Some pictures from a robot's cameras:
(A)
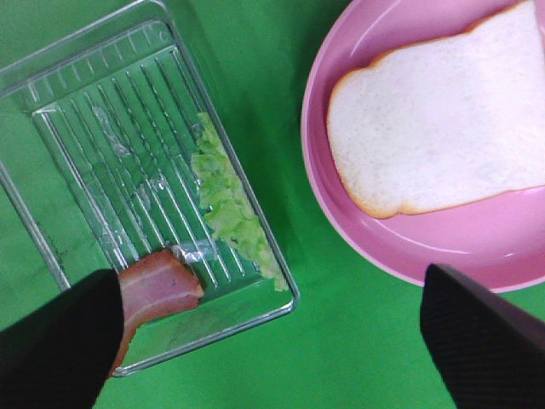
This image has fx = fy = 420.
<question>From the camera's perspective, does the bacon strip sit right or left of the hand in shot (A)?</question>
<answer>left</answer>
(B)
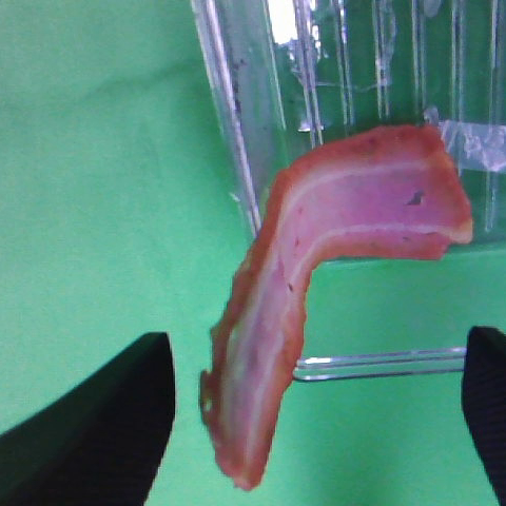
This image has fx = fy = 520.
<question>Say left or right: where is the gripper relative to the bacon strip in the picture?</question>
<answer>left</answer>
